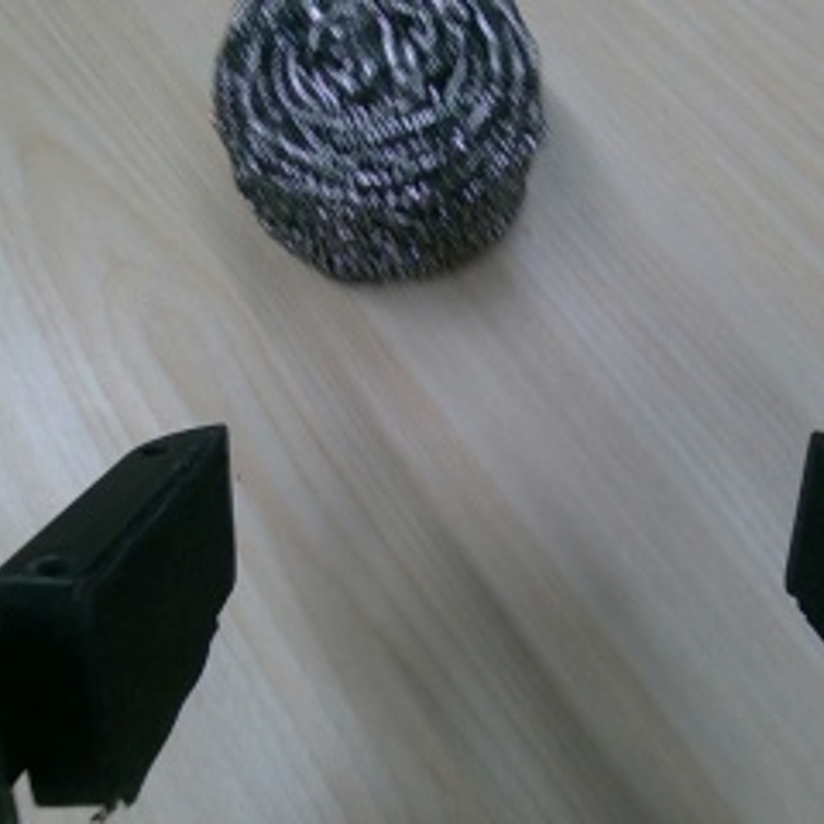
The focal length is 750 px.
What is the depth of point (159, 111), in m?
0.163
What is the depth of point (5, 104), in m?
0.163
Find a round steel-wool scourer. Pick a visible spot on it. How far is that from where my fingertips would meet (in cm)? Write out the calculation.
Where the fingertips would meet: pixel (496, 469), depth ~ 11.2 cm
Round steel-wool scourer: pixel (382, 121), depth ~ 11.9 cm
Forward = object depth - fingertip depth = 11.9 - 11.2 = 0.7 cm
Right of the fingertips ~ -1.8 cm
Down from the fingertips ~ -5.5 cm
Total distance = sqrt(forward**2 + right**2 + down**2) = sqrt(0.7**2 + (-1.8)**2 + (-5.5)**2) = 5.8 cm
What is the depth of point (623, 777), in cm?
13.2
